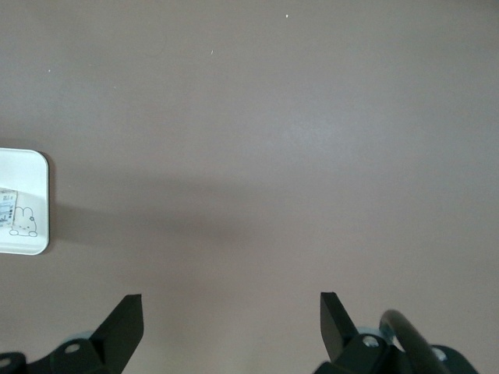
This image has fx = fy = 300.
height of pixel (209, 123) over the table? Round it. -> approx. 0 cm
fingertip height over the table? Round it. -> approx. 45 cm
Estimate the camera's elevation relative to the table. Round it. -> approx. 60 cm
